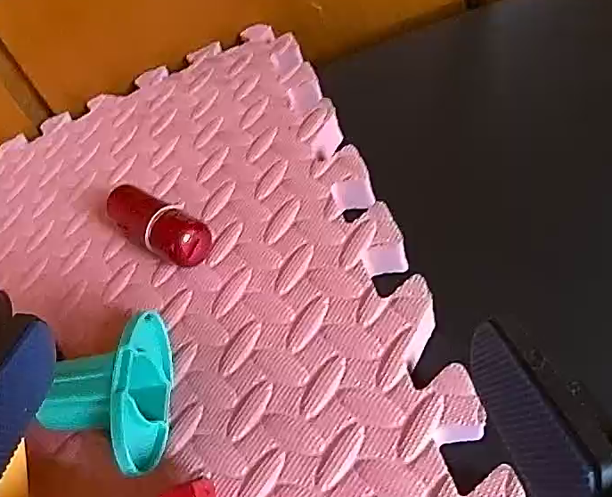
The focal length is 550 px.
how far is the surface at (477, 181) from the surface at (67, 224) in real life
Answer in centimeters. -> approx. 25 cm
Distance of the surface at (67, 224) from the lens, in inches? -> approx. 13 in
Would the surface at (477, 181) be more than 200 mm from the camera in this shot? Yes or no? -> yes
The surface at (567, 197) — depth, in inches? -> approx. 10 in
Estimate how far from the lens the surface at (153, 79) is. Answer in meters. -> approx. 0.40 m
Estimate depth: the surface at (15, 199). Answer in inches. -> approx. 14 in
